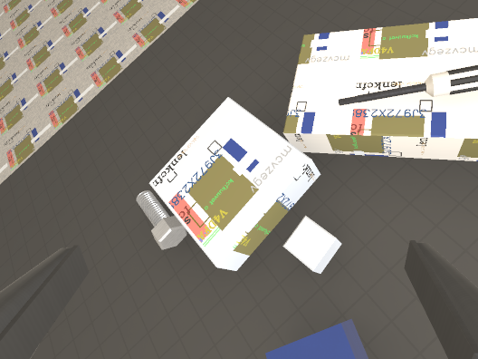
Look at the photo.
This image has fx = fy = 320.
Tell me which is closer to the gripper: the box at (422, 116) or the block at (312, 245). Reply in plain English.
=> Among the box at (422, 116) and the block at (312, 245), the end effector's fingertips are closer to the block.
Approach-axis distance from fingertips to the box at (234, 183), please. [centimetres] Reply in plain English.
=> The fingertips would draw level with the box at (234, 183) after a forward move of 9.4 cm.
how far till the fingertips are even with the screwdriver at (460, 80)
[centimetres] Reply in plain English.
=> Counting only the direction the gripper points, the screwdriver at (460, 80) is ahead of the jaw tips by 8.4 cm.
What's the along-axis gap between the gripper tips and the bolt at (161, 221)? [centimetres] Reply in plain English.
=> The along-axis distance from the fingertips to the bolt at (161, 221) works out to 9.7 cm.
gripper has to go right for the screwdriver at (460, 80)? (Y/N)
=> Y
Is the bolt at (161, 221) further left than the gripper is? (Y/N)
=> Y
